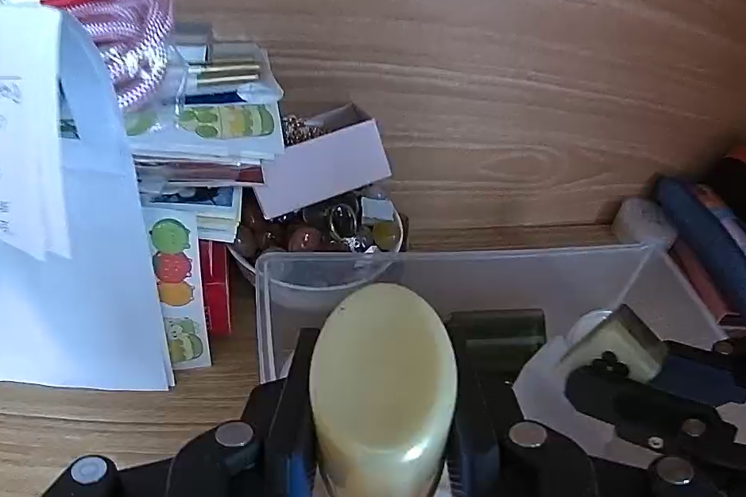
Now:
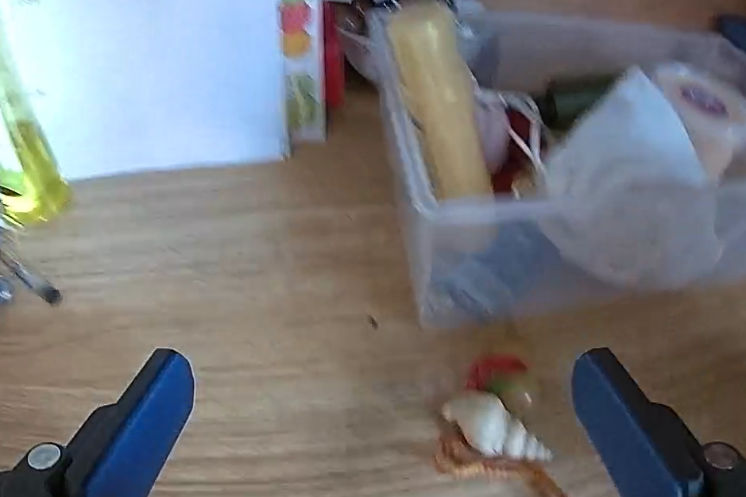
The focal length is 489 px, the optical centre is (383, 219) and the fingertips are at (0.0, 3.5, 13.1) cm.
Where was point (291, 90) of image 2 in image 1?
[174, 331]
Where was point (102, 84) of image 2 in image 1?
out of view
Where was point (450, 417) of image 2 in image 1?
out of view
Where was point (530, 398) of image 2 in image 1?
out of view
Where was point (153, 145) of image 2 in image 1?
[38, 364]
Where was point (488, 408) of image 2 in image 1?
out of view
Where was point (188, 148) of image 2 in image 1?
[73, 370]
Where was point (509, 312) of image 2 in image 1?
out of view
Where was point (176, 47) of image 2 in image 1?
[48, 288]
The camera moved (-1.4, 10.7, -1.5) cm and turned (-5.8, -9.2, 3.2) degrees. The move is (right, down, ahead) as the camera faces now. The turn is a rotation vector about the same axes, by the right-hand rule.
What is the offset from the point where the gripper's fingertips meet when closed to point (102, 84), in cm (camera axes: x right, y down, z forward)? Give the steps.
Match in image 1: out of view, so can't triangulate
Depth ≈ 22.4 cm
Right of the camera ≈ -15.1 cm
Down from the camera ≈ -7.2 cm
Offset = (right, down, depth) − fingertips = (-15.1, -7.2, 22.4) − (0.0, 3.5, 13.1) = (-15.1, -10.7, 9.3) cm
Between the fingers? no
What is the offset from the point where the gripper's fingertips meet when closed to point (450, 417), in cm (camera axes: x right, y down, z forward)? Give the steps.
Match in image 1: out of view, so can't triangulate
Depth ≈ 15.9 cm
Right of the camera ≈ 2.3 cm
Down from the camera ≈ 6.9 cm
Offset = (right, down, depth) − fingertips = (2.3, 6.9, 15.9) − (0.0, 3.5, 13.1) = (2.3, 3.4, 2.8) cm
Between the fingers? no
